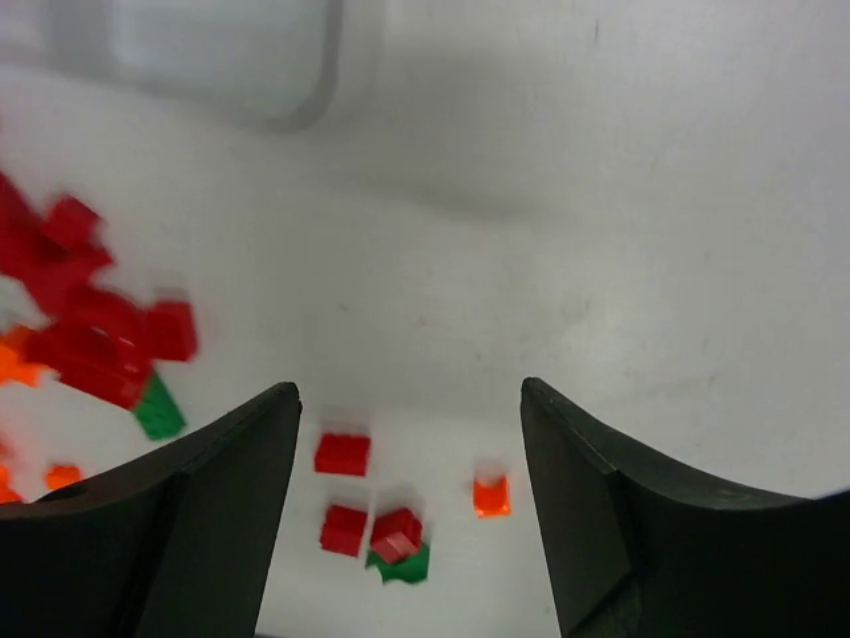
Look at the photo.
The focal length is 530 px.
Question: Which horizontal direction, as seen in the wrist camera image, should the red lego seen at (343, 528) be moved so it's aligned with the gripper? Answer in JSON.
Answer: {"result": "right"}

Question: Express, in the camera's frame, the shift needed to bring the red lego seen at (343, 528) to the location of the green lego seen at (157, 415): left/right, up/down, forward/back. (Unit: millimetres) Positive means right and up and forward. Answer in JSON.
Answer: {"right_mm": -82, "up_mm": 60, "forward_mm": -22}

